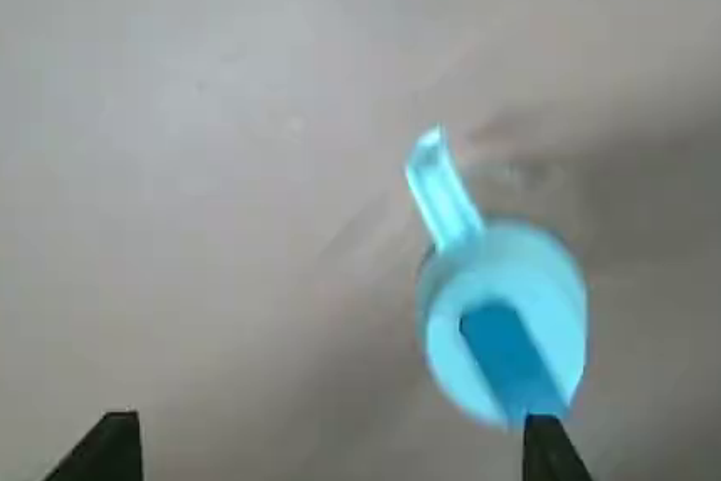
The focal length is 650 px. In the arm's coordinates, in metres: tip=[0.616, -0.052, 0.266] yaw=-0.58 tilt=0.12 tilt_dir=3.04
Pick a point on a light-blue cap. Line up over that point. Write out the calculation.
Light-blue cap: at (499, 288)
Spot straight below the gripper: (409, 216)
Error right in the picture ~ 0.046 m
Error up in the picture ~ 0.005 m (measured parallel to the ground, though from here the point appears below the landing spot)
Picture right, in the arm's axes = (cos(yaw), sin(yaw)) = (cos(-0.58), sin(-0.58)) = (0.836, -0.548)
Picture up, in the arm's axes = (-sin(yaw), cos(yaw)) = (0.548, 0.836)
Move = error right * picture right + error up * picture up = 0.046 * (0.836, -0.548) + 0.005 * (0.548, 0.836) = (0.041, -0.021) m
Goal = tip + move = (0.616, -0.052) + (0.041, -0.021) = (0.657, -0.073) m
Length of the move = sqrt(0.041**2 + (-0.021)**2) = 0.046 m
Lined up to begin with (within 0.02 m)? 0.046 >= 0.02, so no
